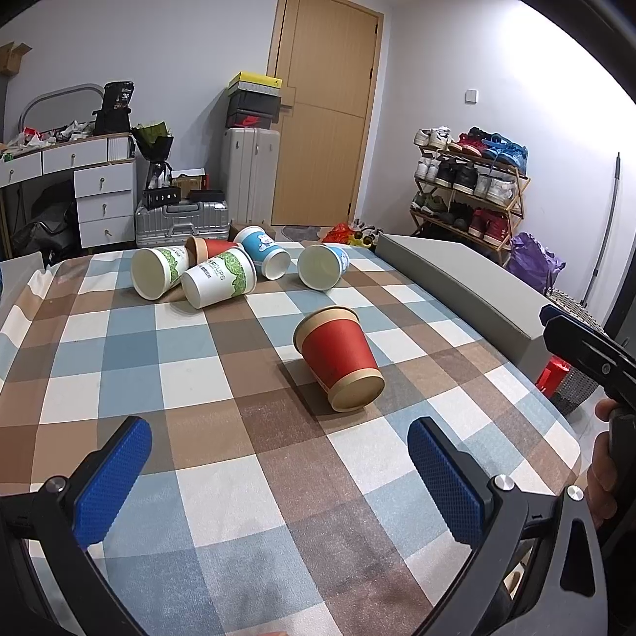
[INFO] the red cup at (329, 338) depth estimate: 26.3 cm
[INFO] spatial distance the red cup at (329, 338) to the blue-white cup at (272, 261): 22.7 cm
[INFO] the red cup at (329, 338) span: 9.7 cm
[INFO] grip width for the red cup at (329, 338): 5.5 cm
